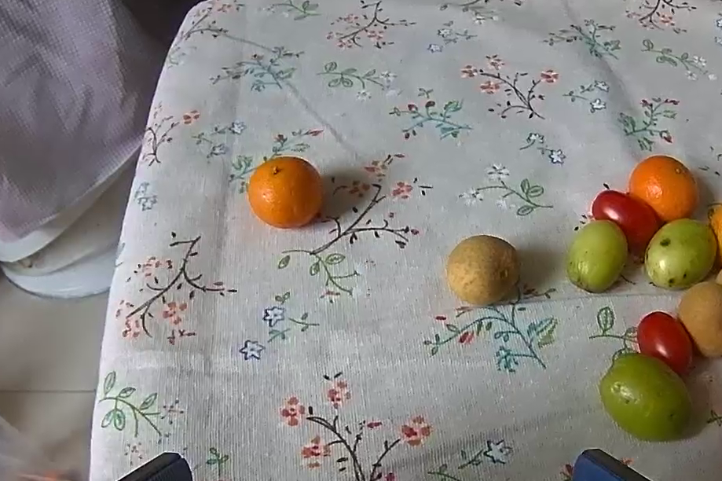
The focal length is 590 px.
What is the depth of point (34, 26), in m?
0.402
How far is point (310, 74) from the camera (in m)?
0.322
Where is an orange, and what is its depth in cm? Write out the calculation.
Location: (284, 189)
Edges: (247, 192), (321, 192)
Apparent size = 321 - 247 = 74 px
True size ~ 3.2 cm
Depth = focal length * true size / apparent size = 590 * 3.2 / 74 = 25.5 cm
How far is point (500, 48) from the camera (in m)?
0.323
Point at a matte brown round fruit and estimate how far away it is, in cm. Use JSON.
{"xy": [712, 313], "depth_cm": 19.6}
